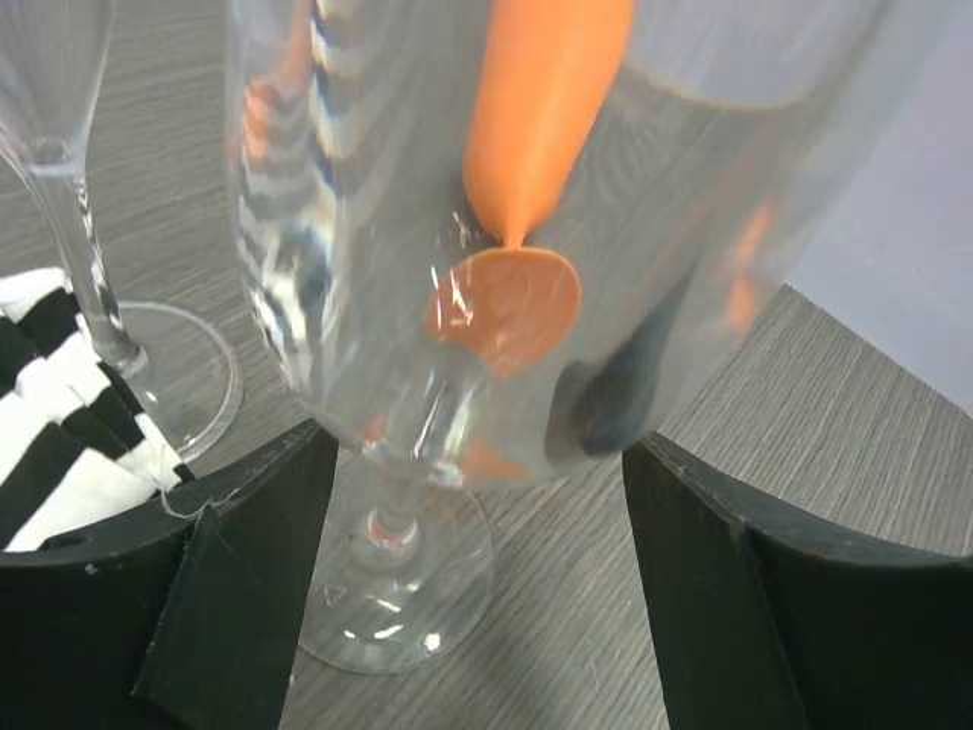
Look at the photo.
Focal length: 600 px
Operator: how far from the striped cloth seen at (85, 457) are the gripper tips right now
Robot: 94mm
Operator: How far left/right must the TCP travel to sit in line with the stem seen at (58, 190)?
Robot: left: 88mm
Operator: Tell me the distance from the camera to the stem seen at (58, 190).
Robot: 125mm
